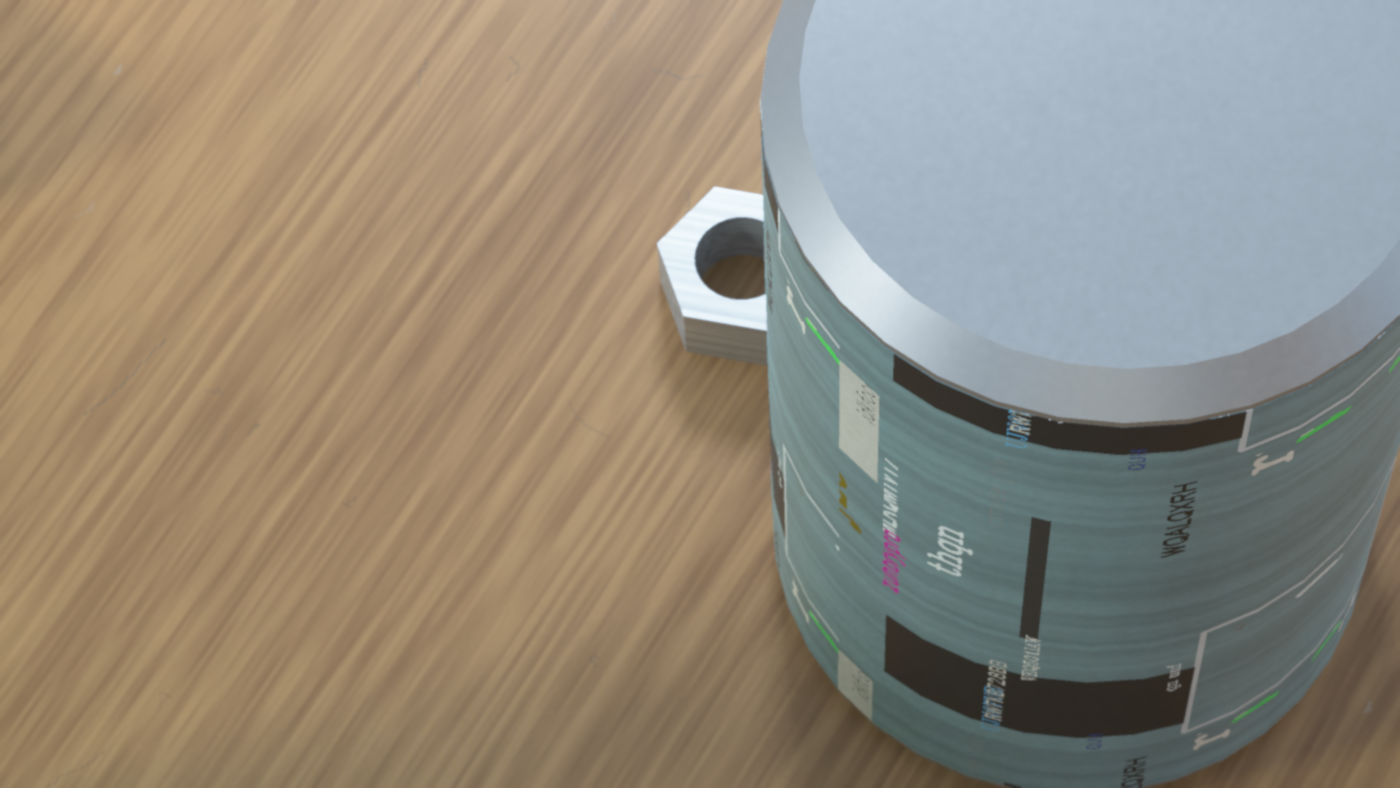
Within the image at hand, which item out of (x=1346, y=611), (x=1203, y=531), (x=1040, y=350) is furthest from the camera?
(x=1346, y=611)

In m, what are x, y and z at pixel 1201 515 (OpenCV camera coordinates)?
(0.052, 0.013, 0.428)

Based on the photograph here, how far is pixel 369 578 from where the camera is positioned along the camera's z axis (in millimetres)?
518

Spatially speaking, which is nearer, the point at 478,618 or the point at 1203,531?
the point at 1203,531

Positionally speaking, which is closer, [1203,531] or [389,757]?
[1203,531]

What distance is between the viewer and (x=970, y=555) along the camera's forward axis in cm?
44.3

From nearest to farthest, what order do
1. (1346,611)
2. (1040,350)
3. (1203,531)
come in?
(1040,350)
(1203,531)
(1346,611)

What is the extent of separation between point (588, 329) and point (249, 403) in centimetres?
4.5

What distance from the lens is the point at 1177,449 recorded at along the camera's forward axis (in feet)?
1.35

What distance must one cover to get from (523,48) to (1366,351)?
0.17 m

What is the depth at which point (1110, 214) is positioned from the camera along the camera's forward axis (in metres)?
0.41

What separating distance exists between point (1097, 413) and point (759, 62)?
0.507 ft

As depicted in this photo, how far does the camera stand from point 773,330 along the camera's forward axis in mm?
452

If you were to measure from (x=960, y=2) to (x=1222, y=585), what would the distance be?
72 millimetres

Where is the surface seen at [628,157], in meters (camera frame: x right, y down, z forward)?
(-0.010, -0.031, 0.545)

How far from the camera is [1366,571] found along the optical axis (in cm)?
51.5

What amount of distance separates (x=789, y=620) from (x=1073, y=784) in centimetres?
4.3

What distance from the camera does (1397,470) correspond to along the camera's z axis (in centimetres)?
52.1

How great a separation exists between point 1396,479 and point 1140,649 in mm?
76

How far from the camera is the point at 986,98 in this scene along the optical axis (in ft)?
1.38

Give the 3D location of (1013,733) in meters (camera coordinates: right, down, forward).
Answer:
(0.037, 0.040, 0.482)

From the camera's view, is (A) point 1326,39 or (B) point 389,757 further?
(B) point 389,757

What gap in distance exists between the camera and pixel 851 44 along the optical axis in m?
0.42
